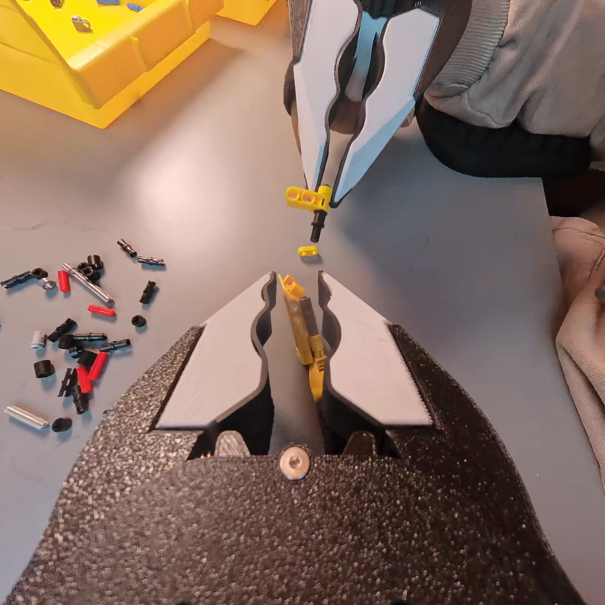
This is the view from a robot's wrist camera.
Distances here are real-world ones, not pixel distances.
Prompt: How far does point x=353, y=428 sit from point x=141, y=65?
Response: 31.6 centimeters

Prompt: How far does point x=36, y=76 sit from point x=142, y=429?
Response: 29.6 centimeters

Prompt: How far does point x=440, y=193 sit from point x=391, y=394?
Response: 23.3 centimeters

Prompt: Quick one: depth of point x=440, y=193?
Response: 23.6 centimeters

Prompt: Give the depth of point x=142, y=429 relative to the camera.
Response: 6.2 centimeters

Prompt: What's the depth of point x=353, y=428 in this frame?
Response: 7.1 centimeters

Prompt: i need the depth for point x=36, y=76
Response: 19.6 centimeters

